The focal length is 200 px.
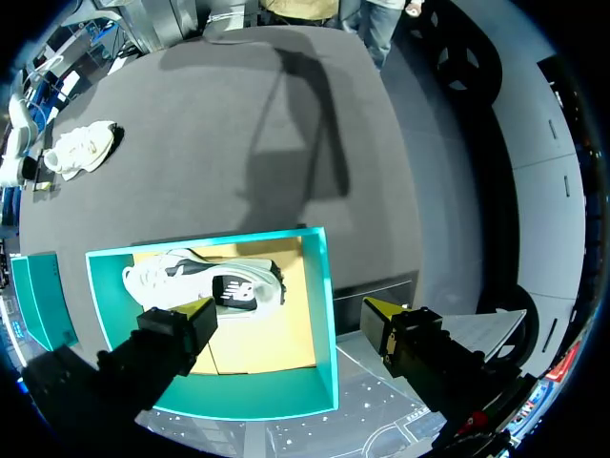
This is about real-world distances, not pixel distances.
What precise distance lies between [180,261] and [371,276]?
35.7cm

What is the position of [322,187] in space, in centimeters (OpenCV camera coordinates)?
(4.6, -7.7, 37.5)

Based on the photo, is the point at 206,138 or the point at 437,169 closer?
the point at 206,138

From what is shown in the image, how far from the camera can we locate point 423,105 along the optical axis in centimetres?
130.5

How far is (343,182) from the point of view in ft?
1.253

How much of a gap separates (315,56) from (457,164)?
1685mm

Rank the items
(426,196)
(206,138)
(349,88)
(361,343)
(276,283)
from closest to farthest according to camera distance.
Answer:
(276,283) → (361,343) → (206,138) → (349,88) → (426,196)

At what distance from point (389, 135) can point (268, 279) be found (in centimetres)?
40.5

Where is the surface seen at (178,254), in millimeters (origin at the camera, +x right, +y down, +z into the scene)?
(-210, 46, 309)

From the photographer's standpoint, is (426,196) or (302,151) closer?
(302,151)

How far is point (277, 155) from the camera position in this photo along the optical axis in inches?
14.40

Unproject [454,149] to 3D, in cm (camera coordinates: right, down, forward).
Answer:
(142.5, -72.1, 132.9)

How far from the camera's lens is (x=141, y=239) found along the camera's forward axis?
322mm

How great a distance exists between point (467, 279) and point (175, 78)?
225.2 centimetres

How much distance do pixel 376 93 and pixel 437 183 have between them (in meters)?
1.257

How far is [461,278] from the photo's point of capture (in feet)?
4.254

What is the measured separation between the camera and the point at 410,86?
129.8 cm

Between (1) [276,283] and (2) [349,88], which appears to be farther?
(2) [349,88]

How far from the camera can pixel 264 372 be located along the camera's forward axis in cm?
33.8

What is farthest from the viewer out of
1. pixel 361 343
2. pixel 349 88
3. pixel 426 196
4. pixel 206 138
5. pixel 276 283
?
pixel 426 196

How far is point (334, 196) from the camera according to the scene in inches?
14.88

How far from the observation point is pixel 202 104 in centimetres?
34.6

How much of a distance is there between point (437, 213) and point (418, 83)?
1303 mm
